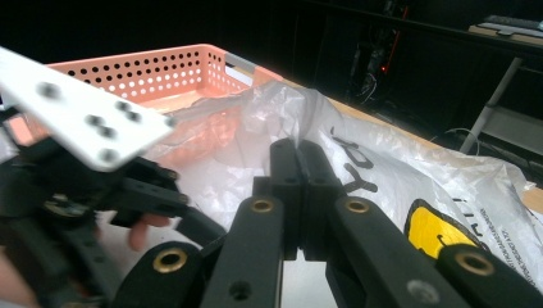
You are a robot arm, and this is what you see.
For the spot at (42, 32) versus the pink perforated plastic basket located at (147, 71), closer to the camera is the pink perforated plastic basket located at (147, 71).
Straight-line distance, the pink perforated plastic basket located at (147, 71) to the spot at (501, 103): 155 centimetres.
The depth of the spot at (95, 42) is 87 centimetres.
In camera coordinates, the spot at (502, 105) has a depth of 131 centimetres.
The straight-line distance between the spot at (42, 32) and the spot at (95, 42) is 13 centimetres.
From the lens, the spot at (430, 114) is about 165 centimetres away.
From where the picture was taken, the spot at (501, 103) is about 131 centimetres away.
